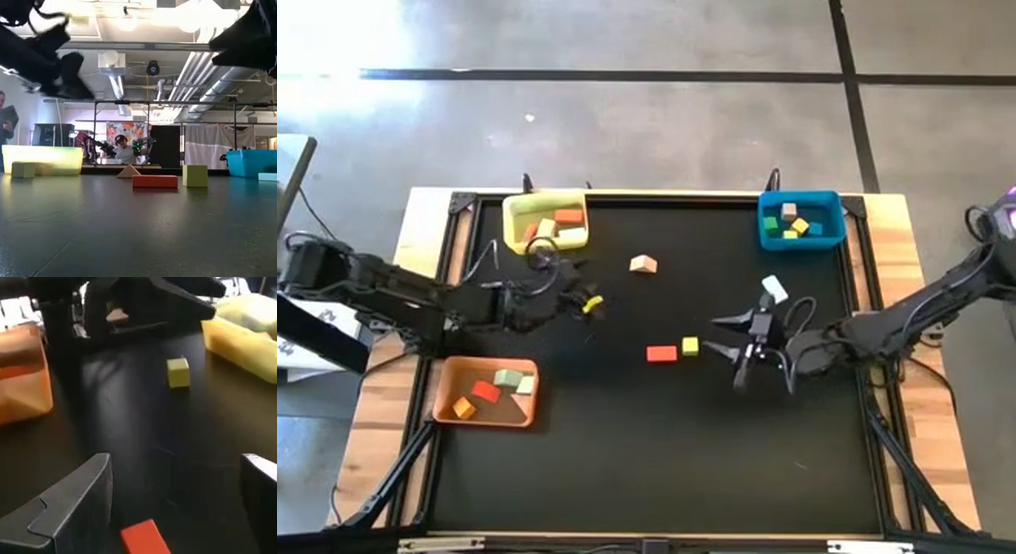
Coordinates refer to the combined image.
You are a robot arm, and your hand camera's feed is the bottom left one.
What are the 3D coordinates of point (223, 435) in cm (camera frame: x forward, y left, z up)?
(40.5, -10.2, -2.4)

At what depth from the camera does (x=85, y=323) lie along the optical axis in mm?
268

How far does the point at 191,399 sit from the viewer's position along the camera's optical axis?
47.2 centimetres

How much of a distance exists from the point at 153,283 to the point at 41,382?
0.224 metres

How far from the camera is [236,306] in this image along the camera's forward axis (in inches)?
23.29

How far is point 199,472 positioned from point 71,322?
0.365 m

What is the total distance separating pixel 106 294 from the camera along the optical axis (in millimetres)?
261

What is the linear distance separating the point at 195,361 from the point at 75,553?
515 millimetres

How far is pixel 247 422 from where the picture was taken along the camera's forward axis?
420mm

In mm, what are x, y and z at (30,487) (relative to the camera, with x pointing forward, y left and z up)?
(365, 114, -75)

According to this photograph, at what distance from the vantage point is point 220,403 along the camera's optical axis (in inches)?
17.96

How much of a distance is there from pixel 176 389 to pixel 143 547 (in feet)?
0.882

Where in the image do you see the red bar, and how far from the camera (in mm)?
(148, 553), 273 mm

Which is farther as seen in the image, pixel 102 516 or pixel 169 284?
pixel 169 284

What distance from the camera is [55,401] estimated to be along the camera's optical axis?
1.632 feet

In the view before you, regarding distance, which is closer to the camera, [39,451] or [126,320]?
[39,451]

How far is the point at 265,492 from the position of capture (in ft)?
0.283

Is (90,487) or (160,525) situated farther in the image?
(160,525)
